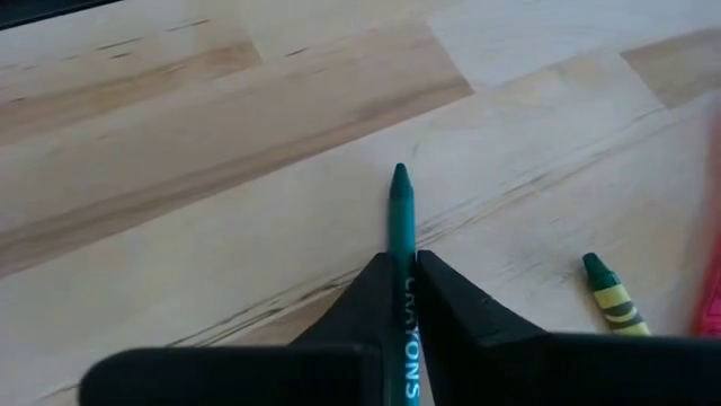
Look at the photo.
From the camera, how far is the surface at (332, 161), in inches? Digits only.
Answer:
5
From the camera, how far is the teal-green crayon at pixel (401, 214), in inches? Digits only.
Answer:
5
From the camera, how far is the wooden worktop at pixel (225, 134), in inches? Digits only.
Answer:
5
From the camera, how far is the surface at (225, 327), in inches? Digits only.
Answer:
4
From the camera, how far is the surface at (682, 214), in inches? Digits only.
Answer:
5
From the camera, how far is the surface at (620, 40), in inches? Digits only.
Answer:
6
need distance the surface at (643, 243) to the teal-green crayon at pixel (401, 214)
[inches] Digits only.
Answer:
3
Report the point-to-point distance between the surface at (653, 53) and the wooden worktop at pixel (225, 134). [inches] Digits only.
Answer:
7
